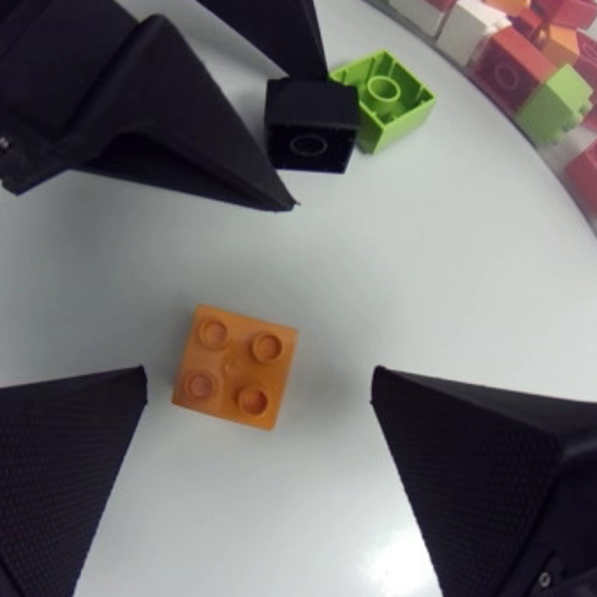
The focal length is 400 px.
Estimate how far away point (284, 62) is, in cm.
14.1
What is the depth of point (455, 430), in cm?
6.3
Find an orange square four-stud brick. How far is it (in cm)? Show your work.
Pixel: (233, 367)
Edge pixels: (221, 419), (248, 316)
Apparent size = sqrt((248 - 221)^2 + (419 - 316)^2) = 106 px
True size ≈ 3.1 cm
Distance from the camera = focal length * true size / apparent size = 400 * 3.1 / 106 = 11.7 cm
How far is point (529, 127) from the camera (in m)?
0.150
